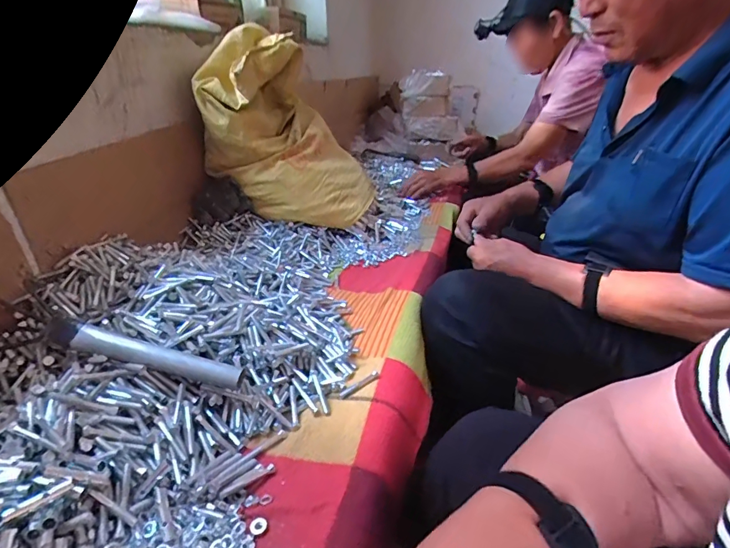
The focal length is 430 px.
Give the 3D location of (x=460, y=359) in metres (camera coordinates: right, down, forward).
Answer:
(0.150, 0.135, 0.672)

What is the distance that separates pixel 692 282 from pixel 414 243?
1.785 feet

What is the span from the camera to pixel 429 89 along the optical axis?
1.987 metres

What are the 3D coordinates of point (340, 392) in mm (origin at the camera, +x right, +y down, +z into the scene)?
(-30, 144, 521)

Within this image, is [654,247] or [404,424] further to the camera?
[654,247]

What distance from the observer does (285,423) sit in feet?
1.572

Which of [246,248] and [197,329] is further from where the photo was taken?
[246,248]

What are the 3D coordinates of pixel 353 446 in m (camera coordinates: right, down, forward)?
(-0.012, 0.180, 0.445)

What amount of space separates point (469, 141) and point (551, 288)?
1.220m

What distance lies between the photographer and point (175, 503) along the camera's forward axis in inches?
14.78

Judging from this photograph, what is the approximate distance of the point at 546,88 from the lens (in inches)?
56.66

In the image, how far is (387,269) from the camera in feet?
2.874

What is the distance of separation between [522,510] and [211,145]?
2.665 ft

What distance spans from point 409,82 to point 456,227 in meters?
1.362

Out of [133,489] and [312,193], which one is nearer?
[133,489]

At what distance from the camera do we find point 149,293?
562 mm

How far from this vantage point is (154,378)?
47.1 centimetres

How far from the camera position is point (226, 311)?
0.563m

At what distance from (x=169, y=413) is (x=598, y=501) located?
391mm

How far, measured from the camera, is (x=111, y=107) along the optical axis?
67.2cm

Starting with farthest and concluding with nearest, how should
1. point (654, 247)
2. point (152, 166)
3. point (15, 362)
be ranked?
1. point (152, 166)
2. point (654, 247)
3. point (15, 362)

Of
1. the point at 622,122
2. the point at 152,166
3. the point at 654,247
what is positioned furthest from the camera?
the point at 152,166

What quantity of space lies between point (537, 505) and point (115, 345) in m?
0.430
